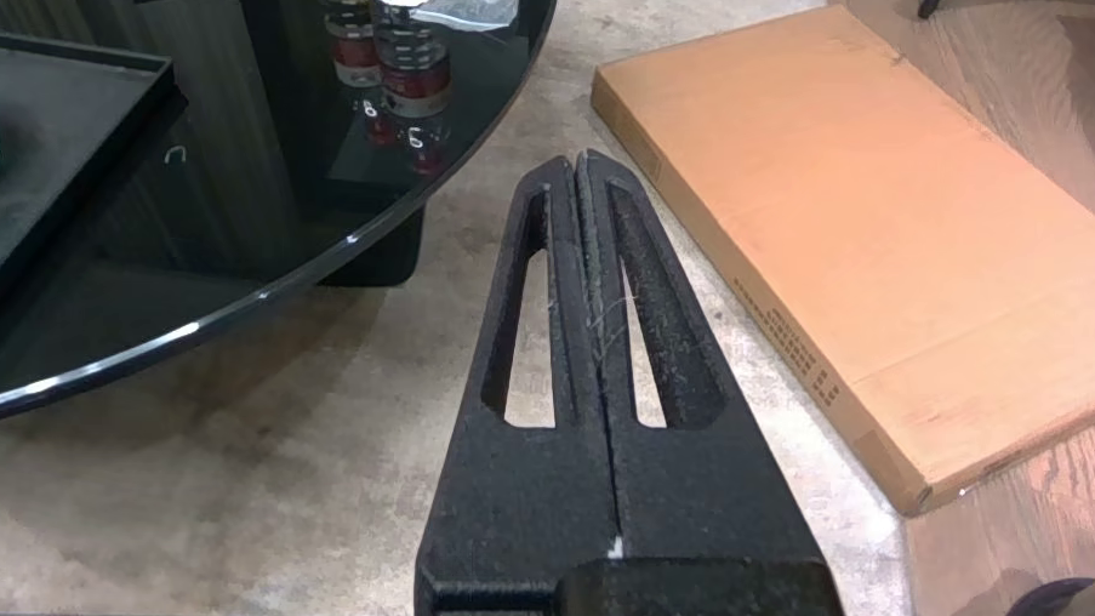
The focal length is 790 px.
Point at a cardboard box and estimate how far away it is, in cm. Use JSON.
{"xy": [971, 319], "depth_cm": 91.3}
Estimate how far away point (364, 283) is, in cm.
100.4
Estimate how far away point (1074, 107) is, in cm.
134.9
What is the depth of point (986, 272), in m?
0.958
